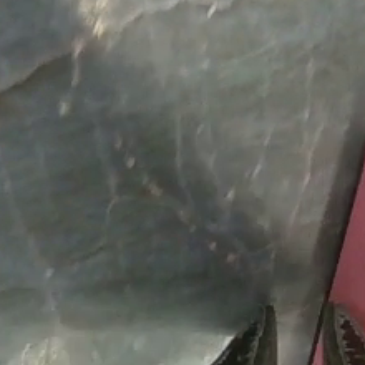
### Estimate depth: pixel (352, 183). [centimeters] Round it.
about 14 cm

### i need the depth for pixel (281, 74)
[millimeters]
about 120 mm

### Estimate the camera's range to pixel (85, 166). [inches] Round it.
about 5 in

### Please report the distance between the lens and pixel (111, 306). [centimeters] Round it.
about 13 cm

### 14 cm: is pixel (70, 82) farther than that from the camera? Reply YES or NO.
NO

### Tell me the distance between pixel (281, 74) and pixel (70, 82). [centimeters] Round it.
about 4 cm

